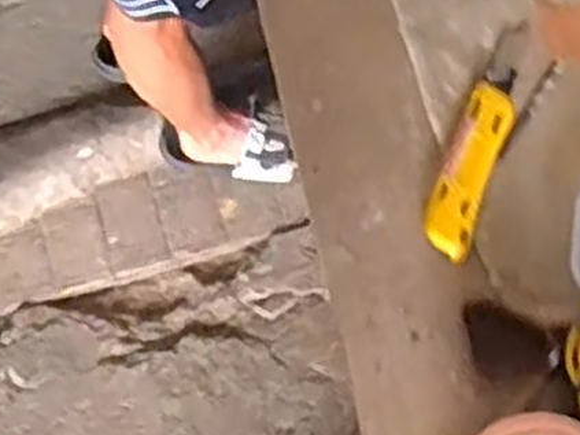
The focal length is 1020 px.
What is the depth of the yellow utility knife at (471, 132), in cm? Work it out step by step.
Edge pixels: (521, 23), (439, 252)
Physical size parallel to the image plane ≈ 17.2 cm
Apparent size = √((521 - 439)² + (252 - 23)²) = 243 px
Depth = focal length × physical size / apparent size = 1020 × 17.2 / 243 = 72.2 cm
